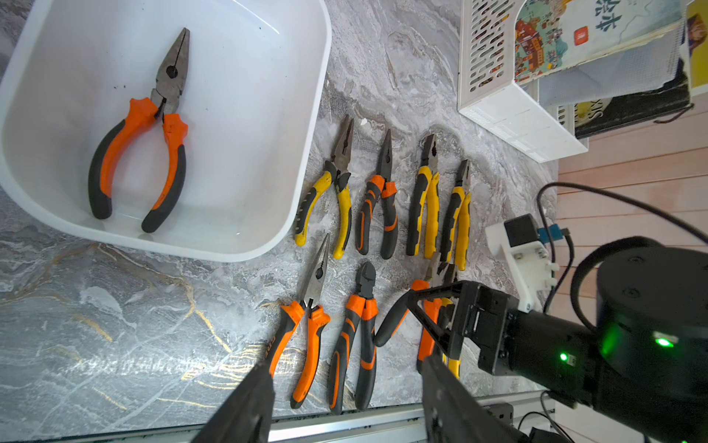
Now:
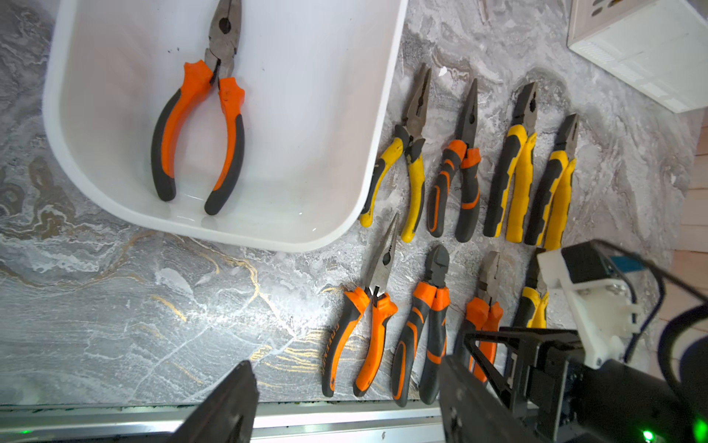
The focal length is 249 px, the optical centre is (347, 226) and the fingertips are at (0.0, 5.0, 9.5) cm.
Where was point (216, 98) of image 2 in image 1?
[159, 130]
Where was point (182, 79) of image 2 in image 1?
[127, 112]
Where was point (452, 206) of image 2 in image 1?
[377, 229]
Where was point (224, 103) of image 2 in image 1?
[167, 134]
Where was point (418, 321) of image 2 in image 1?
[350, 330]
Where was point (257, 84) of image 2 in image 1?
[200, 121]
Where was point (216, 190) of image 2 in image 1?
[155, 209]
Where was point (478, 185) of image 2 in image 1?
[396, 212]
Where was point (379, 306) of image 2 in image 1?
[313, 317]
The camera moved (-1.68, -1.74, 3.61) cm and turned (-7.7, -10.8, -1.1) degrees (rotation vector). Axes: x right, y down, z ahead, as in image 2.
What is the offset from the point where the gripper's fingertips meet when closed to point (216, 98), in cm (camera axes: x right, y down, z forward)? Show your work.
Match in image 1: (159, 130)
Lens distortion: small
Corrected for the turn = (159, 130) rotated by (7.7, 10.8, 1.1) degrees = (218, 100)
Shift in x = 218 - 216 = 2 px, too small to triangulate
Depth ≈ 18.9 cm
Right of the camera ≈ -10.0 cm
Down from the camera ≈ -9.2 cm
From the fingertips = (right, down, depth) - fingertips = (-10.0, -9.2, 18.9) - (0.0, 5.0, 9.5) = (-10.0, -14.2, 9.4) cm
Is that point where the fingertips would close? no
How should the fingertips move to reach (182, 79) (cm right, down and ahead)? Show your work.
Match in image 1: (127, 112)
Lens distortion: small
Corrected for the turn = (127, 112) rotated by (7.7, 10.8, 1.1) degrees = (190, 84)
Shift in x = 190 - 182 = 8 px, too small to triangulate
Depth ≈ 18.1 cm
Right of the camera ≈ -12.1 cm
Down from the camera ≈ -10.0 cm
From the fingertips = (right, down, depth) - fingertips = (-12.1, -10.0, 18.1) - (0.0, 5.0, 9.5) = (-12.1, -15.0, 8.6) cm
Is that point where the fingertips would close? no
